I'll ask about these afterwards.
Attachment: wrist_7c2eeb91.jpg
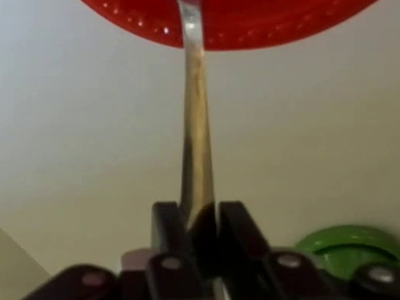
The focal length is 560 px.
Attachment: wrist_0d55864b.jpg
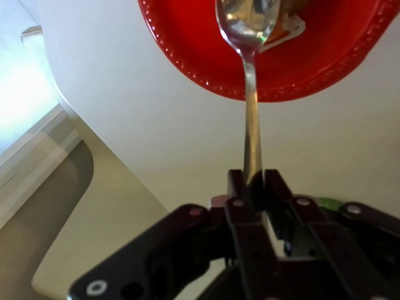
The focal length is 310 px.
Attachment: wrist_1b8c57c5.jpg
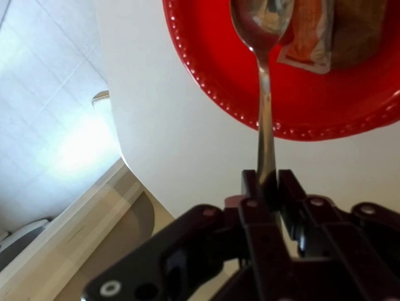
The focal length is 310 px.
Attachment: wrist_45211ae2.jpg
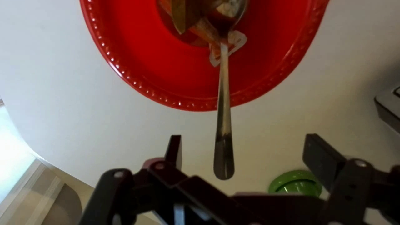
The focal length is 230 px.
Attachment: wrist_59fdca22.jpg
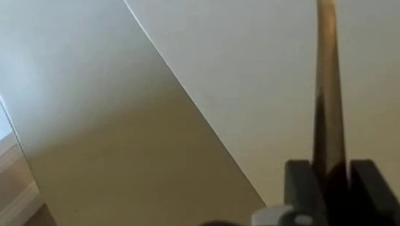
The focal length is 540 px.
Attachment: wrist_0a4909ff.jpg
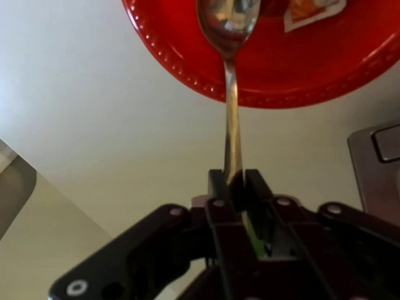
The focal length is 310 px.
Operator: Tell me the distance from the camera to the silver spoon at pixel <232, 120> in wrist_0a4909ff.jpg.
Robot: About 16.2 centimeters from the camera.
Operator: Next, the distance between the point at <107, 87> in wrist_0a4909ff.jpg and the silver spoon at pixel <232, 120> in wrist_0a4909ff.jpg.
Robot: 12.9 centimeters
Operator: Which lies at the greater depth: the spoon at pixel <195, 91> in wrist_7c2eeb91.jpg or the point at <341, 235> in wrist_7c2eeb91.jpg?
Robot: The point at <341, 235> in wrist_7c2eeb91.jpg, it's more distant.
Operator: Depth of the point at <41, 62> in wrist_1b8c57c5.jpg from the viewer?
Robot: The point at <41, 62> in wrist_1b8c57c5.jpg sits about 138.9 centimeters away.
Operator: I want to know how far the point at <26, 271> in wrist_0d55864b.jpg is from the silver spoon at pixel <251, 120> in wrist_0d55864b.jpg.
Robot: Somewhere around 76.6 centimeters.
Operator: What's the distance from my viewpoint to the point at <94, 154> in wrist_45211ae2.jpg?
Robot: About 26.2 centimeters from the camera.
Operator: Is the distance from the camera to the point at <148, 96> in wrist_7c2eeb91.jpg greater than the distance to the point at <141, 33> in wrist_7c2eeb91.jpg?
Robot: yes
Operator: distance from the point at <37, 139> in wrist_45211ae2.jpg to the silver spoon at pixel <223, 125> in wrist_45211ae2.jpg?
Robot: 21.2 centimeters or so.
